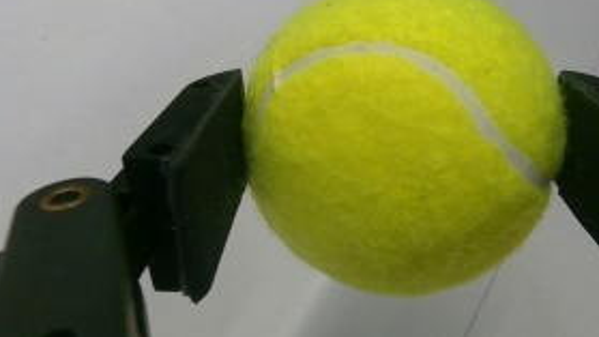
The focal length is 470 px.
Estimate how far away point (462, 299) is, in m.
0.193
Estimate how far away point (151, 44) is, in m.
0.246
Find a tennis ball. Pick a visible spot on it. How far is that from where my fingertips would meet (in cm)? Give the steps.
Where the fingertips would meet: at (389, 123), depth ≈ 10.8 cm
Tennis ball: at (404, 119), depth ≈ 8.6 cm
Ahead = object depth - fingertip depth = 8.6 - 10.8 = -2.2 cm
Right of the fingertips ≈ 0.2 cm
Down from the fingertips ≈ 0.0 cm
Distance = √(ahead² + right² + down²) = √((-2.2)² + 0.2² + 0.0²) = 2.2 cm
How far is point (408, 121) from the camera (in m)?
0.086
